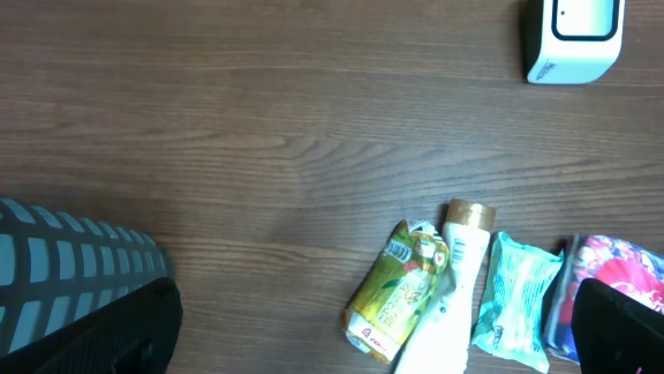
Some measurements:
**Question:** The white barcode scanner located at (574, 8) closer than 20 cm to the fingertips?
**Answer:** No

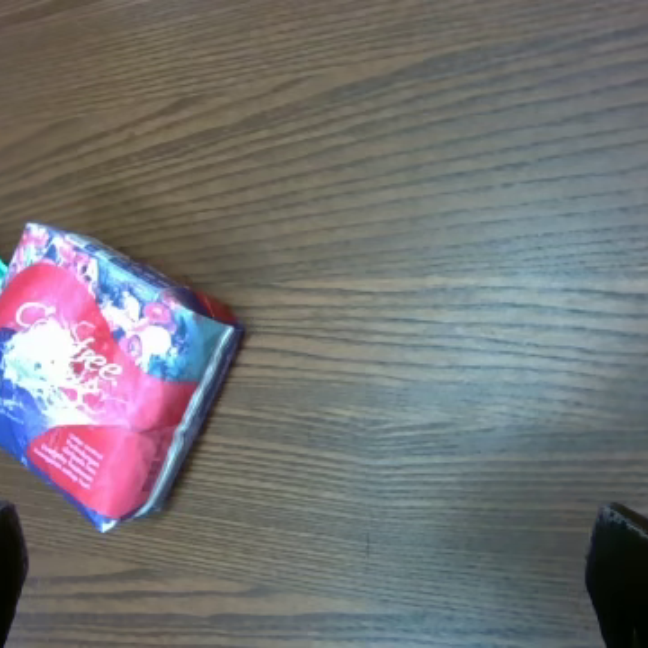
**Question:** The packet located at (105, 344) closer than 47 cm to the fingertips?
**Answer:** Yes

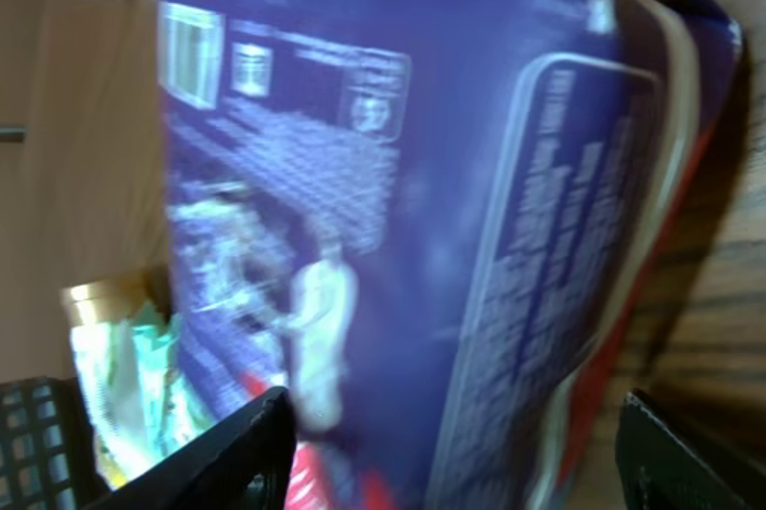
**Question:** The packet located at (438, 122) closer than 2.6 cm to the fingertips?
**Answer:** No

